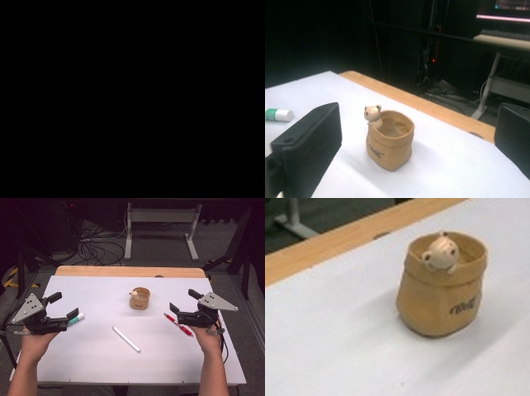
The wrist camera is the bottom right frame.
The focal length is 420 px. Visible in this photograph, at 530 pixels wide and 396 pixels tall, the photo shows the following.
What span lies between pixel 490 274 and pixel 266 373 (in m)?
0.283

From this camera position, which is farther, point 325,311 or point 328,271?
point 328,271

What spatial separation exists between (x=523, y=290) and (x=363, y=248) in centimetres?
21.2

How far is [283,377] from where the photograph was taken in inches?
14.29

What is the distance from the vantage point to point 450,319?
0.396 meters

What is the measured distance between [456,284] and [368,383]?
116 mm

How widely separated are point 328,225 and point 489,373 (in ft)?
6.005

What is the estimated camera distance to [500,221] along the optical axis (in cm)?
62.7

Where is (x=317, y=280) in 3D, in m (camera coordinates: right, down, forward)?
(-0.096, -0.020, 0.490)

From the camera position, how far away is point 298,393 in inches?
13.78

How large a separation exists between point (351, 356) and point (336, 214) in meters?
1.924

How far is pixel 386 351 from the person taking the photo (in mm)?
394

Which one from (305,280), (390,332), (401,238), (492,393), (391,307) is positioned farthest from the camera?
(401,238)

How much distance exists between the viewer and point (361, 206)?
2.298 meters

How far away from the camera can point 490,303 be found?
0.456 metres

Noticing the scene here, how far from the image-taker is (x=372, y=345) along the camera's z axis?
0.400m

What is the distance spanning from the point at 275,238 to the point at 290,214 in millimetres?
143

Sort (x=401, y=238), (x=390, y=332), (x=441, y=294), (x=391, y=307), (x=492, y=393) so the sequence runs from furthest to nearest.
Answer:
(x=401, y=238) → (x=391, y=307) → (x=390, y=332) → (x=441, y=294) → (x=492, y=393)

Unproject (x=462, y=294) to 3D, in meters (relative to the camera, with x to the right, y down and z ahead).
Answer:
(0.059, -0.003, 0.386)

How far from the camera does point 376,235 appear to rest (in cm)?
62.8

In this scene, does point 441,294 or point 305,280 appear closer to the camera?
point 441,294

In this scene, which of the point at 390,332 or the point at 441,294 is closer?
the point at 441,294

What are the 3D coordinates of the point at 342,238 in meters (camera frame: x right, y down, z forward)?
(-0.084, -0.088, 0.617)
